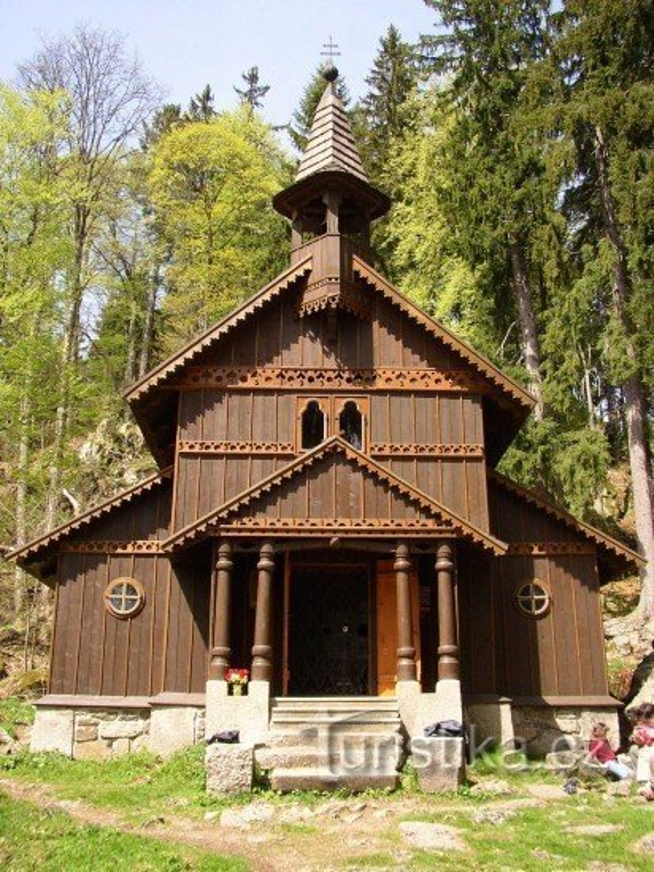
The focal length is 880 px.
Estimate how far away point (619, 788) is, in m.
12.406
